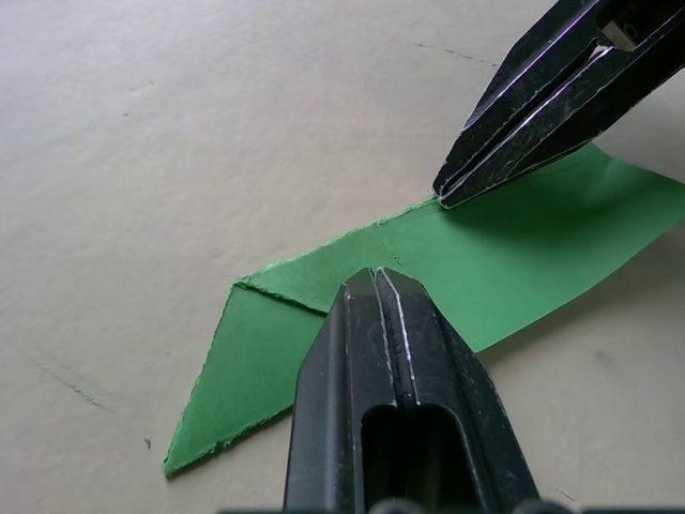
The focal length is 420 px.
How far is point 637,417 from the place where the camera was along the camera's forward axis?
9.7cm

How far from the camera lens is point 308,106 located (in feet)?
0.465

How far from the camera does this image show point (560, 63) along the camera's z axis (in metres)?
0.102

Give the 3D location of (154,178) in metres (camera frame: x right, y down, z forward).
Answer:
(-0.055, -0.022, 0.122)

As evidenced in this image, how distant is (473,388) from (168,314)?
0.072 metres

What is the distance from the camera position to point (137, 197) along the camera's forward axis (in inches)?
4.63

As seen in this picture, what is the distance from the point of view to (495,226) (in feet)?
0.383

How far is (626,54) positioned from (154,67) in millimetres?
143

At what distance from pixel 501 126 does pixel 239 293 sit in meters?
0.079

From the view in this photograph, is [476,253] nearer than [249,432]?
No

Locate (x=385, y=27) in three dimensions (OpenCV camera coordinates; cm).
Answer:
(1.8, -9.2, 16.9)

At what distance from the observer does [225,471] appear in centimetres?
8.2

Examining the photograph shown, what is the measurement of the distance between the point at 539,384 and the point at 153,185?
11.5cm

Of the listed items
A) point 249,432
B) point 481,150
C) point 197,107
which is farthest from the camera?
point 197,107

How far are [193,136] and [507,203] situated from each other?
9.8 centimetres

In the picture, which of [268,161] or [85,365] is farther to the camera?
[268,161]

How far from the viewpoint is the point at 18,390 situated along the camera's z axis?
8.9 centimetres

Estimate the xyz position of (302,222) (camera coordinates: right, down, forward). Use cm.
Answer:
(-1.1, -0.9, 11.7)

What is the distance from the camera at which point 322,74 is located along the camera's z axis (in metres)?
0.151

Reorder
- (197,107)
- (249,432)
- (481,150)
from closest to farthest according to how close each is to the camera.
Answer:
(249,432), (481,150), (197,107)

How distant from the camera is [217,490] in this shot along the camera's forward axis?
8.1 cm

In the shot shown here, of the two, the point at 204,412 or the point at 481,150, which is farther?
the point at 481,150

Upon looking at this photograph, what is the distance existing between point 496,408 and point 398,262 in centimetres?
5.3
